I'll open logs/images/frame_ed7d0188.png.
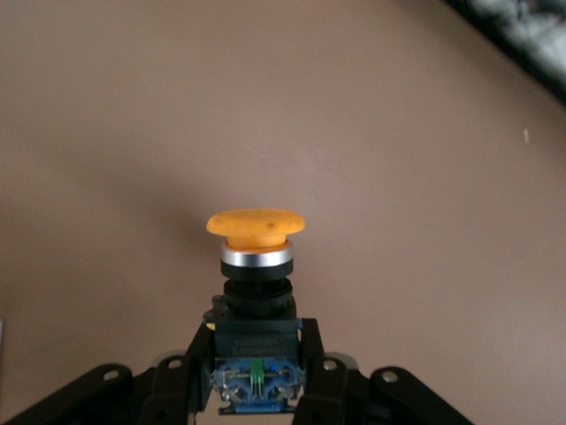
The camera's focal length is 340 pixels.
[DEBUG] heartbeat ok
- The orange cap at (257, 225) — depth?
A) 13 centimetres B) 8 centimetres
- A) 13 centimetres
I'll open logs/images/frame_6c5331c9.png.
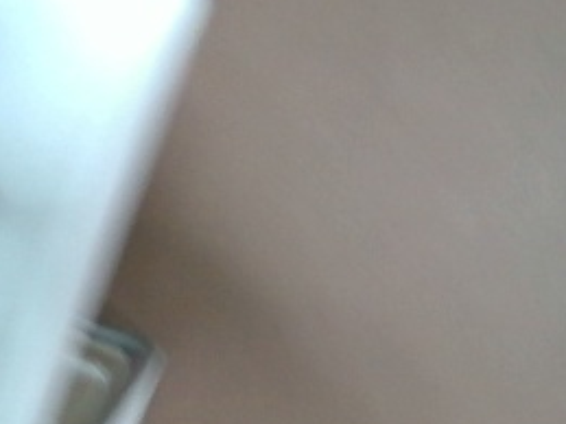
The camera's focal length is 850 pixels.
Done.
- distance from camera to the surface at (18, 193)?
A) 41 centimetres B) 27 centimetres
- B) 27 centimetres
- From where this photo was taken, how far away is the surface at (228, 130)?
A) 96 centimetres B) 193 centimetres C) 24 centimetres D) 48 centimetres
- D) 48 centimetres
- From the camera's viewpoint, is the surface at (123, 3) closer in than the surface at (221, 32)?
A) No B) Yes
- B) Yes
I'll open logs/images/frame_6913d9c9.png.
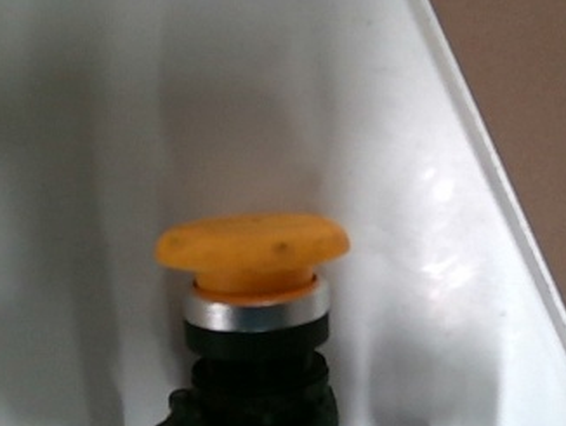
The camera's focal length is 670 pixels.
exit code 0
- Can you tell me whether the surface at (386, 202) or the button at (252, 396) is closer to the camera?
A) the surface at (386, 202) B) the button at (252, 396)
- B) the button at (252, 396)
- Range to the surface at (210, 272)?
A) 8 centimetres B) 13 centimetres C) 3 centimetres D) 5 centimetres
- B) 13 centimetres
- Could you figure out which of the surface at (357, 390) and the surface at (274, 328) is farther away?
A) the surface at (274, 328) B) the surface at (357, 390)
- B) the surface at (357, 390)
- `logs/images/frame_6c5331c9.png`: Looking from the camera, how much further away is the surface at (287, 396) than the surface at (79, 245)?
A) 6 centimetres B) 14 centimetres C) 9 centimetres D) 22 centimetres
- D) 22 centimetres
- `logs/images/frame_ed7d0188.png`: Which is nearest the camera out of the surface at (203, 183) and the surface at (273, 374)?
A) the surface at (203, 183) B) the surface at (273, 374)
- B) the surface at (273, 374)
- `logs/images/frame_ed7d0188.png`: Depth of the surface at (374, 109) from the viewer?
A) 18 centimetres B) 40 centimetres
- B) 40 centimetres
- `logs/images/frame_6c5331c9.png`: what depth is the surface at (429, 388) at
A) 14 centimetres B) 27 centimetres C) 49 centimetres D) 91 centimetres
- C) 49 centimetres
